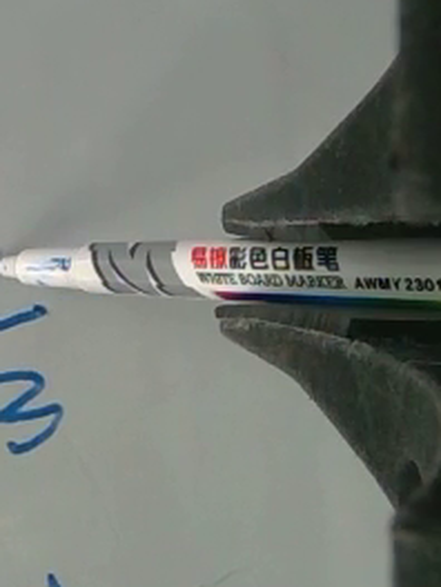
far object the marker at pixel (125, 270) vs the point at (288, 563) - the point at (288, 563)
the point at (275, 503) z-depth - 10 inches
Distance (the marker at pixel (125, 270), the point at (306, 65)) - 4 inches
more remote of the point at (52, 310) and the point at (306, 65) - the point at (306, 65)
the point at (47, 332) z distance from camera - 8 inches
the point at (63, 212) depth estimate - 8 inches
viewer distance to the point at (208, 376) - 9 inches
